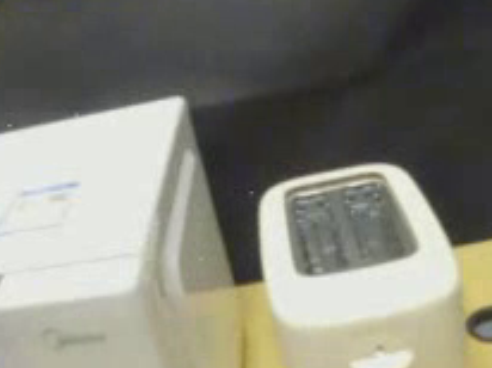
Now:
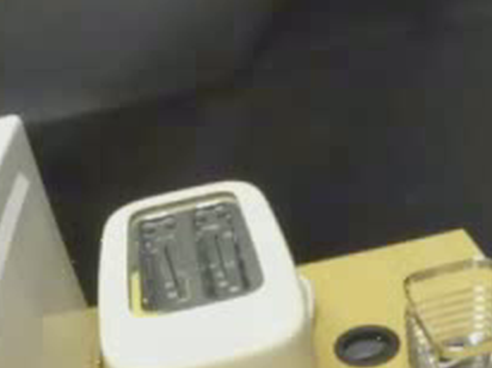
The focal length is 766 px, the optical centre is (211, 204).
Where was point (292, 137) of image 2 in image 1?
[425, 130]
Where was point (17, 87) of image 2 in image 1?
[166, 75]
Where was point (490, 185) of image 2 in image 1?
out of view
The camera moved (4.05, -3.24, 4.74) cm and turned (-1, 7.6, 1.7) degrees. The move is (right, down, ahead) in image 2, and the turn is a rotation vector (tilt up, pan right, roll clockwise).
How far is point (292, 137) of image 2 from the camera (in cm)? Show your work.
Same point in image 1: (425, 130)
Lens distortion: too large to triangulate
Depth ≈ 82.2 cm
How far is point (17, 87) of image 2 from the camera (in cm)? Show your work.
Same point in image 1: (166, 75)
Lens distortion: too large to triangulate
Depth ≈ 79.0 cm
